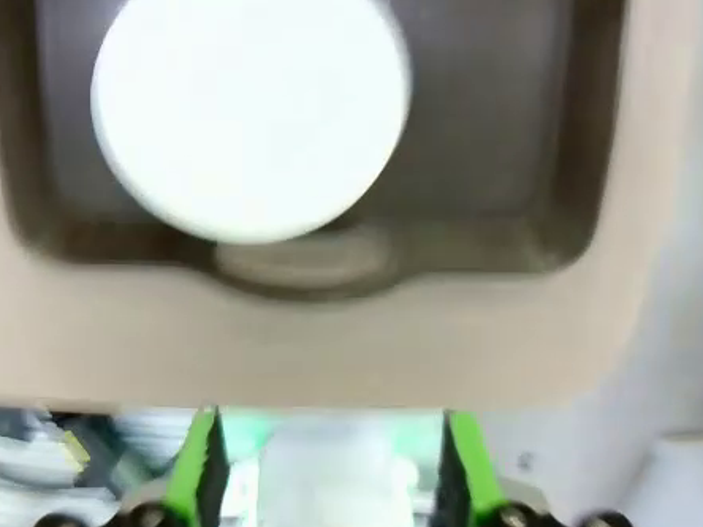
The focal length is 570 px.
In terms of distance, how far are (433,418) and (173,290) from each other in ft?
1.105

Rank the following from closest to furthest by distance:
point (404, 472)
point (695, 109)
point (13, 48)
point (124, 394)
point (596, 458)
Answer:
point (13, 48), point (124, 394), point (404, 472), point (695, 109), point (596, 458)

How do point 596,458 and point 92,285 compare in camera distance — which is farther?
point 596,458

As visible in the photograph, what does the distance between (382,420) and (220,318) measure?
0.274 m

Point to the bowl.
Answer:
[250,92]

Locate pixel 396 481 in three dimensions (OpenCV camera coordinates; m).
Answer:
(0.045, 0.211, 0.527)

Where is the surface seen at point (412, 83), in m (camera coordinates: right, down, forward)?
(0.029, -0.084, 0.259)

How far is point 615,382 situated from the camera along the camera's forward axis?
156.3 centimetres

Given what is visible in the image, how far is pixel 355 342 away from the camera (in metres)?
0.328

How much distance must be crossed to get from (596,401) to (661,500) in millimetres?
489

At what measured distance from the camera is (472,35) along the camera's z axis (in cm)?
25.0

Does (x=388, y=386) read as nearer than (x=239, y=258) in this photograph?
No

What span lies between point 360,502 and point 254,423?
0.127 m

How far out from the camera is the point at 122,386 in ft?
1.087

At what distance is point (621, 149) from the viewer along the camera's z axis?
283 millimetres

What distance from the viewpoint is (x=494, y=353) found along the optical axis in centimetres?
34.0

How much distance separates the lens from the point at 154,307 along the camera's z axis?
0.306 metres

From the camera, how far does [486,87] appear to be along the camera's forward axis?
26.3 centimetres
